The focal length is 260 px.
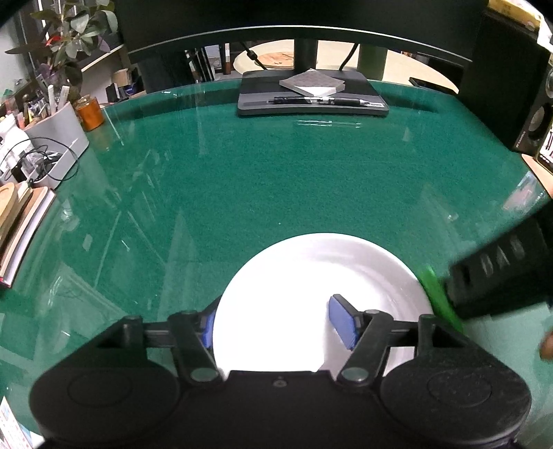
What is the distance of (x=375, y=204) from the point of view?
240 millimetres

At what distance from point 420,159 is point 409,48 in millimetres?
183

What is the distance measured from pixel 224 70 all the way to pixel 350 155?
2.783m

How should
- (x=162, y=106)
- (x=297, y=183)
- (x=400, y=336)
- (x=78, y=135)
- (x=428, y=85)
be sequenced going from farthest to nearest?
(x=428, y=85), (x=162, y=106), (x=78, y=135), (x=297, y=183), (x=400, y=336)

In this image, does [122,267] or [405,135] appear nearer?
[122,267]

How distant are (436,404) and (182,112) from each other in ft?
1.466

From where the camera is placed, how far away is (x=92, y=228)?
231 mm

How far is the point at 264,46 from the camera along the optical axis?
29.49 inches

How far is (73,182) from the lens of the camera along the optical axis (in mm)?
280

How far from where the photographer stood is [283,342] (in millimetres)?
143

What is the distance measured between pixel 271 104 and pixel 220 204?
191mm

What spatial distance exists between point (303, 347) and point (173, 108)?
0.416 metres

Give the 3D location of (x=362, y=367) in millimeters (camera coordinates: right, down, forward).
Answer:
(24, 37, 65)

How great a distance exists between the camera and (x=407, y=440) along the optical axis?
36mm

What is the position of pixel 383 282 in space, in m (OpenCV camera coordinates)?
(0.063, 0.027, 0.147)

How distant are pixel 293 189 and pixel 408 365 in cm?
21.1

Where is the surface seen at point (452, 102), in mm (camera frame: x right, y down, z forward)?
(386, -302, 419)

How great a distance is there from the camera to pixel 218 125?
328 mm

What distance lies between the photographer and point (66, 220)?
0.238 m

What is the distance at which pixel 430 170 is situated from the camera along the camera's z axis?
27.5 centimetres

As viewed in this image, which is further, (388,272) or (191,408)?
(388,272)

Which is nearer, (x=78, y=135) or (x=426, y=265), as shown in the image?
(x=426, y=265)

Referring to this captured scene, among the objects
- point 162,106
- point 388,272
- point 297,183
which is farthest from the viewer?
point 162,106
